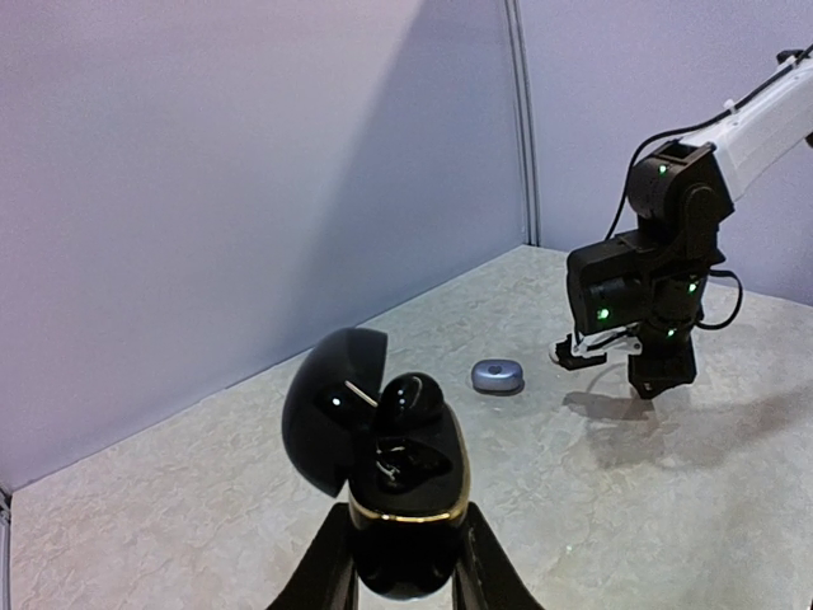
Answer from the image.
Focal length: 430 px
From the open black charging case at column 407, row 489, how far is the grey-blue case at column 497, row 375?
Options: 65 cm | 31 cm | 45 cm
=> 45 cm
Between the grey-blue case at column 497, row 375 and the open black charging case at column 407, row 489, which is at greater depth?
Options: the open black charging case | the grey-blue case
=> the grey-blue case
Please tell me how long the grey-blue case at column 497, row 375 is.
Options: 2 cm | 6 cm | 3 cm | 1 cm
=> 6 cm
